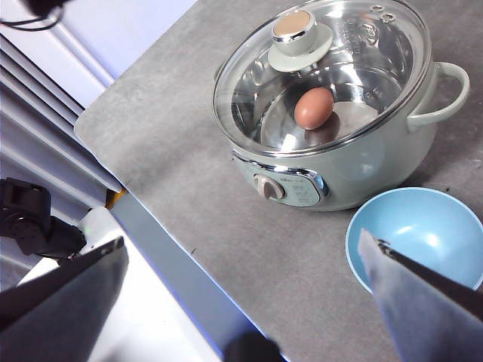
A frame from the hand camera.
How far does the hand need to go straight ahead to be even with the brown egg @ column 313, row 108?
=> roughly 11.9 in
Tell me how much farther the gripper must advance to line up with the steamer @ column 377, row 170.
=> roughly 8.2 in
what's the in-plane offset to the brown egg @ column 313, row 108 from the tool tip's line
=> 3.2 in to the right and 0.2 in up
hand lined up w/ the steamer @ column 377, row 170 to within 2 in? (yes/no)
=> no
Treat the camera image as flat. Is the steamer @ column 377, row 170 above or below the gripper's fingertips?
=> above
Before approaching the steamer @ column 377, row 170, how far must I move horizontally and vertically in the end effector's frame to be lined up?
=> 5.2 in to the right and 1.7 in down
